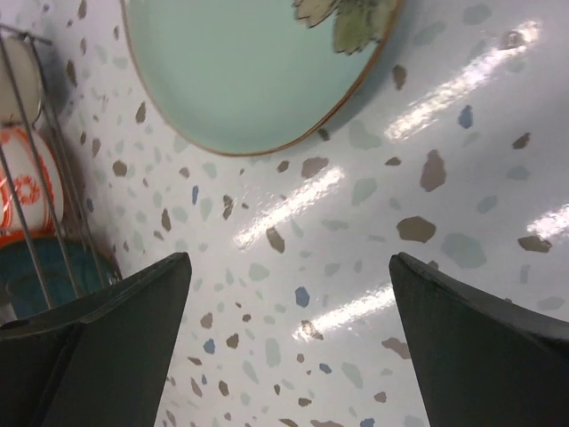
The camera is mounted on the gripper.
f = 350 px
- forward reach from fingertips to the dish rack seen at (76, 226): 13.9 cm
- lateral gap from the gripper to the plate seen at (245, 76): left by 3.0 cm
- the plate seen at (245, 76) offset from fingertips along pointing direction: 14.2 cm
